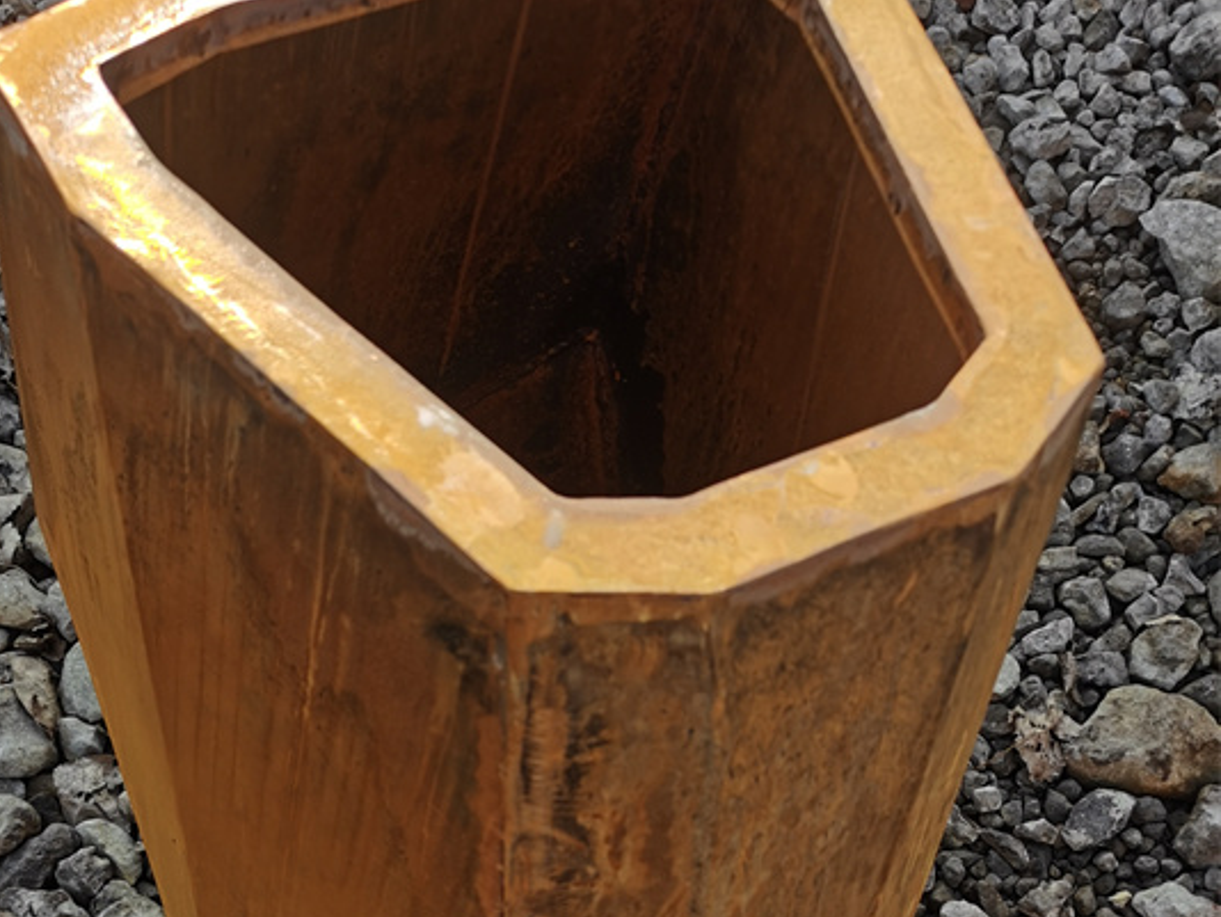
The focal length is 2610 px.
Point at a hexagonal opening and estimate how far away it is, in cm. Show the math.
Position in the image: (584, 211)
Endpoints: (110, 74), (968, 348)
Size in the image = sqrt((968 - 110)**2 + (348 - 74)**2) = 901 px
True size ~ 35.3 cm
Depth = focal length * true size / size in the image = 2610 * 35.3 / 901 = 102.3 cm
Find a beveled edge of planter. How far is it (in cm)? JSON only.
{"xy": [421, 424], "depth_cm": 76.5}
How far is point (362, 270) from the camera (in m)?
1.074
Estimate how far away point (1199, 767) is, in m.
1.228
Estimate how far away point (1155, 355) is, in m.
1.381
